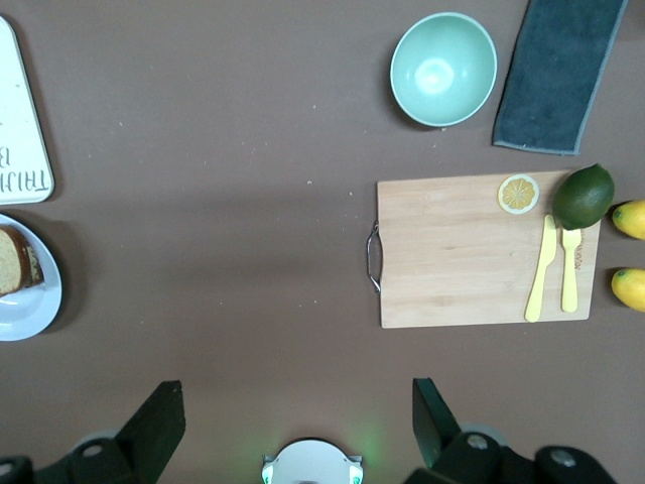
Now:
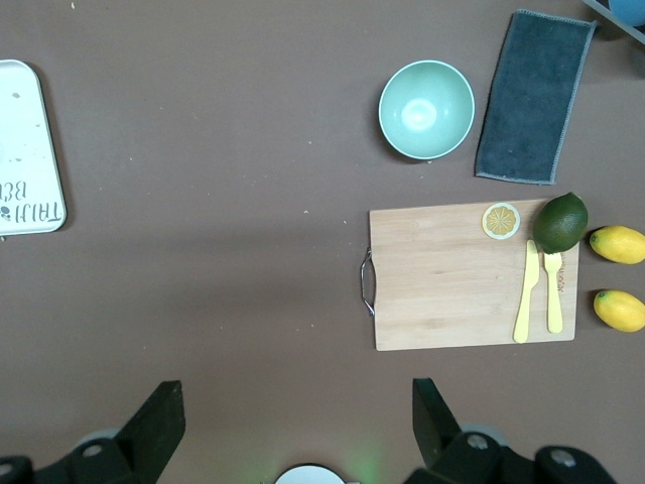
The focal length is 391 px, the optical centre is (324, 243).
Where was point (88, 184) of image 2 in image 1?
[76, 150]
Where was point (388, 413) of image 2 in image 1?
[392, 390]
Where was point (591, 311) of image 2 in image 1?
[608, 290]
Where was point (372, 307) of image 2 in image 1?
[378, 283]
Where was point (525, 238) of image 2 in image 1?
[543, 213]
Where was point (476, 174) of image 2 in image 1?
[493, 143]
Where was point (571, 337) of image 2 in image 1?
[586, 316]
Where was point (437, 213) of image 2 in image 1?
[450, 185]
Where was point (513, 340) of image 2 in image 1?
[524, 319]
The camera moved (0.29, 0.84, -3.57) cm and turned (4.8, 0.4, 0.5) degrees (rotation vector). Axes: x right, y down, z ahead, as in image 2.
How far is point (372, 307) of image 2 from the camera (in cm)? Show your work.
Same point in image 1: (378, 283)
Lens distortion: small
With the camera's turn undone = (378, 283) rotated by (-4.8, -0.4, -0.5) degrees = (376, 316)
Disparity in y = 316 - 307 = 9 px, too small to triangulate
Depth ≈ 64.8 cm
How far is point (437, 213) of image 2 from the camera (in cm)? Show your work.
Same point in image 1: (450, 185)
Lens distortion: small
With the camera's turn undone = (450, 185) rotated by (-4.8, -0.4, -0.5) degrees = (446, 217)
Disparity in x = 446 - 437 = 9 px, too small to triangulate
Depth ≈ 61.4 cm
